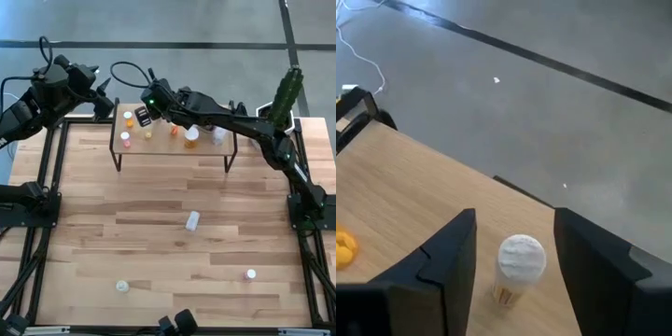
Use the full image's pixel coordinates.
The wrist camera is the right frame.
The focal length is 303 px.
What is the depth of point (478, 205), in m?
0.198
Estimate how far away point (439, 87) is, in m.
1.625
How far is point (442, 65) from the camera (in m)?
1.713
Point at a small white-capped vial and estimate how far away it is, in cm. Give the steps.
Location: (520, 266)
Opposite edges: (496, 266), (541, 274)
Size in pixels = sqrt((541 - 496)^2 + (274 - 266)^2) = 46 px
Physical size ≈ 1.7 cm
Distance = focal length * physical size / size in pixels = 303 * 1.7 / 46 = 11.2 cm
